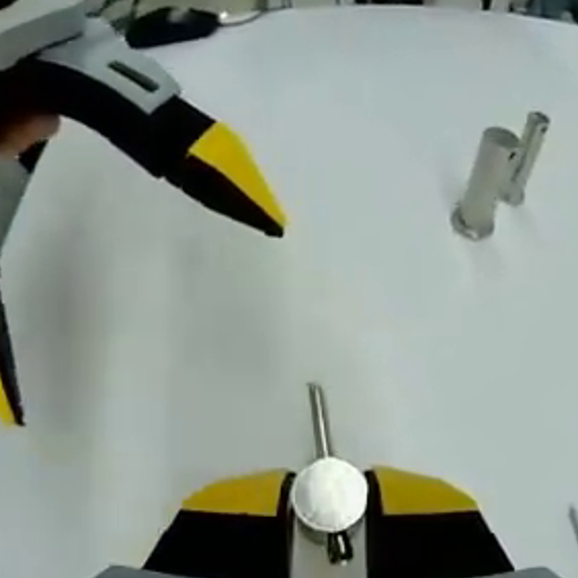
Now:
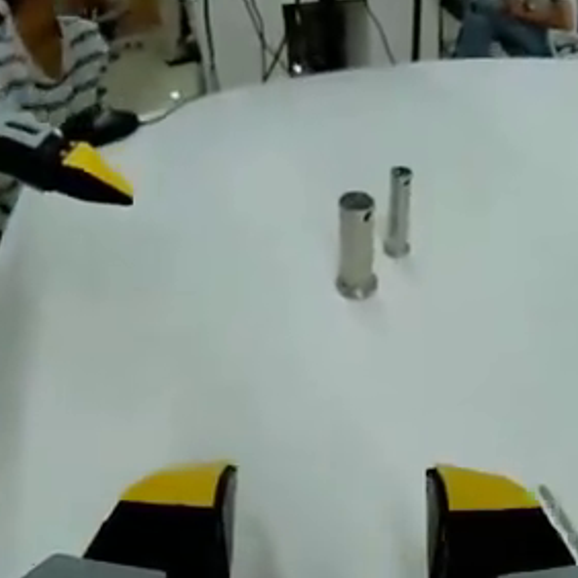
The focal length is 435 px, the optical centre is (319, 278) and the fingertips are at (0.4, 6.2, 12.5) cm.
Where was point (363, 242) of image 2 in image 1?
[495, 181]
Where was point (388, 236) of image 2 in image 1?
[508, 181]
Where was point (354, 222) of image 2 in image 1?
[497, 158]
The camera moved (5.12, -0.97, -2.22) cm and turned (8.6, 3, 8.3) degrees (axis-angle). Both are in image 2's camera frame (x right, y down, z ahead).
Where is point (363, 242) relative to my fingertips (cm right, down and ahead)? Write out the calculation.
Same point in image 1: (495, 181)
Lens distortion: too large to triangulate
Estimated depth ~ 23.9 cm
Right of the camera = (x - centre x) * depth / focal length = (363 - 319) * 23.9 / 435 = 2.4 cm
Down from the camera = (y - centre y) * depth / focal length = (242 - 278) * 23.9 / 435 = -2.0 cm
Offset = (right, down, depth) - fingertips = (2.4, -2.0, 23.9) - (0.4, 6.2, 12.5) = (2.0, -8.2, 11.4) cm
Between the fingers? no
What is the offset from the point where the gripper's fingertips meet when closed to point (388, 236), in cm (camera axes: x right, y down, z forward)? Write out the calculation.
Same point in image 1: (508, 181)
Lens distortion: too large to triangulate
Estimated depth ~ 28.5 cm
Right of the camera = (x - centre x) * depth / focal length = (388 - 319) * 28.5 / 435 = 4.5 cm
Down from the camera = (y - centre y) * depth / focal length = (236 - 278) * 28.5 / 435 = -2.8 cm
Offset = (right, down, depth) - fingertips = (4.5, -2.8, 28.5) - (0.4, 6.2, 12.5) = (4.1, -9.0, 16.0) cm
Between the fingers? no
